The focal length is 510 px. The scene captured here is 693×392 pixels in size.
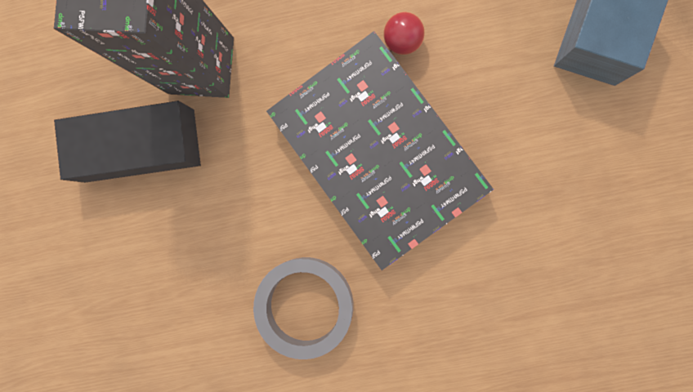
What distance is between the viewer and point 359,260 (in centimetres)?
55.3

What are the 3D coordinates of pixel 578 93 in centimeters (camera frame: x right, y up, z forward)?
(24.6, 10.8, 54.3)

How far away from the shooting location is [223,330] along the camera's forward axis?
1.838 ft

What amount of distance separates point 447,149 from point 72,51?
43.6cm

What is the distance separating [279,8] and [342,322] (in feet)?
1.141

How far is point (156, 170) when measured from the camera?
556 millimetres

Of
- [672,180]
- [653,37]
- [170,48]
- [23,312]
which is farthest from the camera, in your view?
[23,312]

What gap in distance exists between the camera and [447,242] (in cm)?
54.7

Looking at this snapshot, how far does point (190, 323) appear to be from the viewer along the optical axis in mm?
563

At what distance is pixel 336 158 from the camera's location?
526mm

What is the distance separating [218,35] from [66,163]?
207 mm

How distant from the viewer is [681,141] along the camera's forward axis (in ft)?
1.751

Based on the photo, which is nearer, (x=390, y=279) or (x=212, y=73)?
(x=212, y=73)

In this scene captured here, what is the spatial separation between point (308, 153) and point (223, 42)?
0.148 meters

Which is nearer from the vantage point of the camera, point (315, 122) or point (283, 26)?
point (315, 122)

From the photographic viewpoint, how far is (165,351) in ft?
1.851

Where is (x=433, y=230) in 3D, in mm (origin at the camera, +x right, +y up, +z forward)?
(87, -35, 516)
